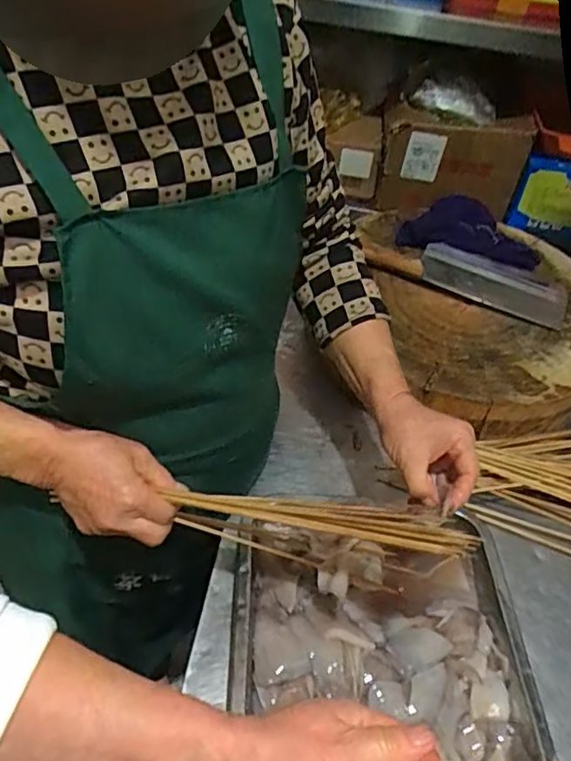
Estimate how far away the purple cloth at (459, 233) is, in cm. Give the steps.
Opposite edges: (396, 231), (539, 257)
Real size ~ 21.3 cm
Size in the image = sqrt((539 - 396)**2 + (257 - 231)**2) = 145 px
Focal length ~ 600 px
Distance = focal length * real size / size in the image = 600 * 21.3 / 145 = 88.1 cm
